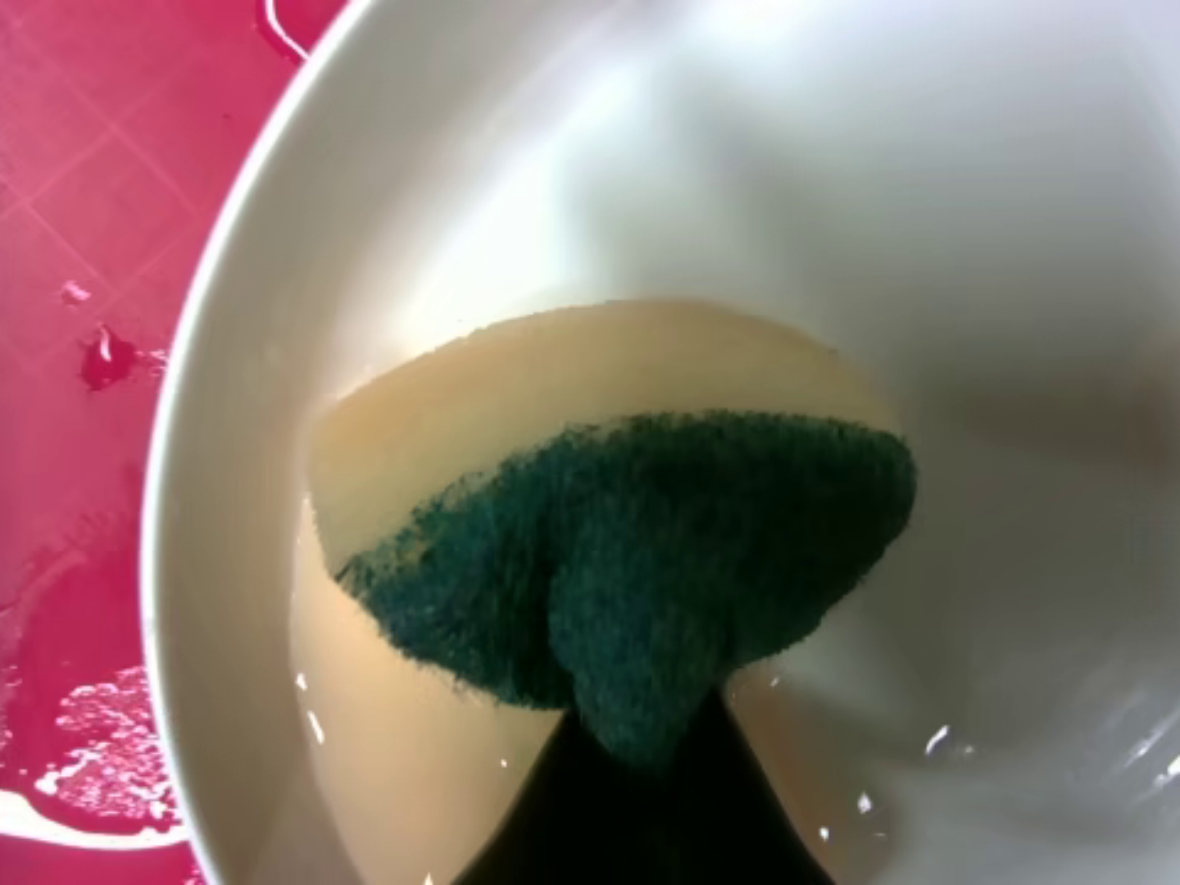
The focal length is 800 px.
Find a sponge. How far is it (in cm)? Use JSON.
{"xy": [610, 483], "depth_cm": 7.2}
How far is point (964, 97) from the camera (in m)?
0.087
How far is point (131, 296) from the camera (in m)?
0.089
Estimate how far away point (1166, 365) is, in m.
0.097
